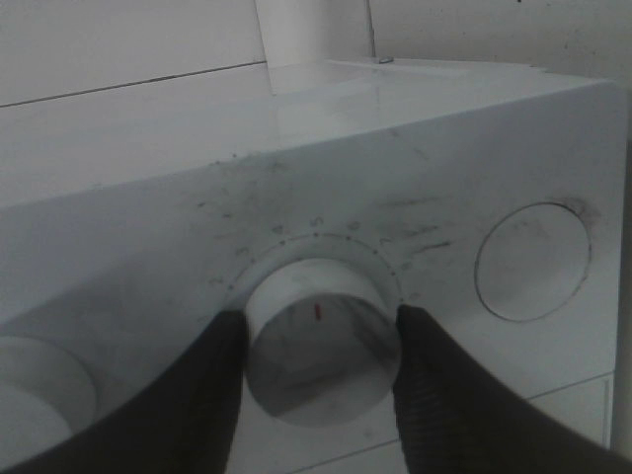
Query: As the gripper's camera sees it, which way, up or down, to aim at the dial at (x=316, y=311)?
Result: Up.
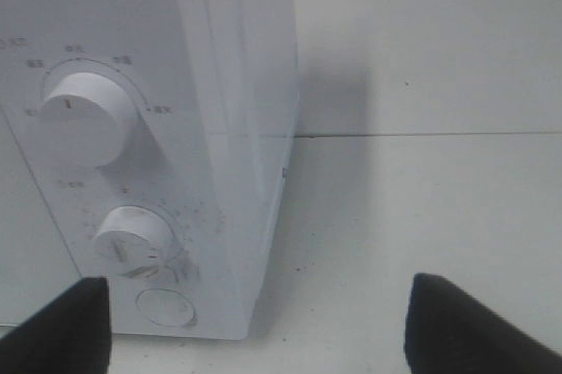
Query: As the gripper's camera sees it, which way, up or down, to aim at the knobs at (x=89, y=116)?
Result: Up.
